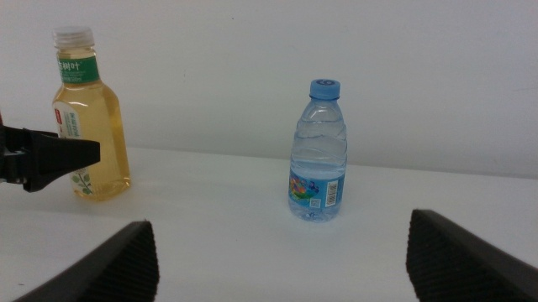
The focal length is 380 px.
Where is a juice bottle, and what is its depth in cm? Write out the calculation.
Position in the image: (88, 126)
Endpoints: (69, 27), (106, 200)
Span in pixels = sqrt((106 - 69)^2 + (200 - 27)^2) = 177 px
Real span: about 21.1 cm
Distance from the camera = focal length * real span / span in pixels = 380 * 21.1 / 177 = 45.3 cm
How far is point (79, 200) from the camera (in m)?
0.48
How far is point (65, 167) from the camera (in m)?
0.36
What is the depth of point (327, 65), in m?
0.61
